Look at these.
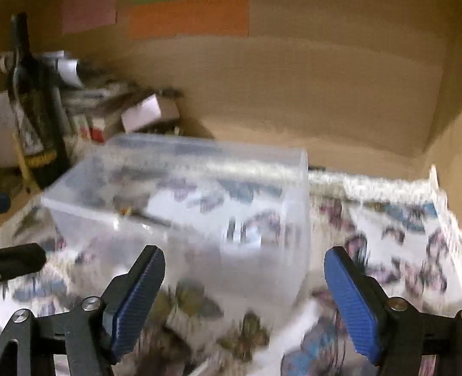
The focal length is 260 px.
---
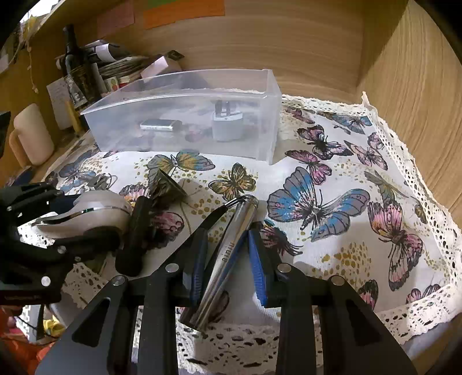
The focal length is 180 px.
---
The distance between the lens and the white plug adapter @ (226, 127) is 168 millimetres.
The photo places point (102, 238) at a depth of 103 millimetres.
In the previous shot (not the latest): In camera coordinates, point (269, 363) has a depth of 175 millimetres.
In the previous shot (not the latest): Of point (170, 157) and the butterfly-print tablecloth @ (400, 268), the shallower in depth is the butterfly-print tablecloth @ (400, 268).
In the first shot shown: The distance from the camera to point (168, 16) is 358 millimetres.
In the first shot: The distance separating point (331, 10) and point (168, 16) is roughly 256 millimetres.
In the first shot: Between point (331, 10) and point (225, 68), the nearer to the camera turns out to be point (331, 10).
